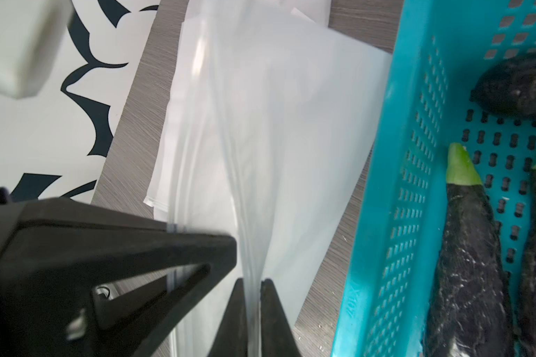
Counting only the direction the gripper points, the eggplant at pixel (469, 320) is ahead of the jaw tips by 2.4 centimetres.
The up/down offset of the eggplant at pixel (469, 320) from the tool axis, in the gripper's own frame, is 5.8 centimetres down.
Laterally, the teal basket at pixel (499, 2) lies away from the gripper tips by 13.9 centimetres to the right.
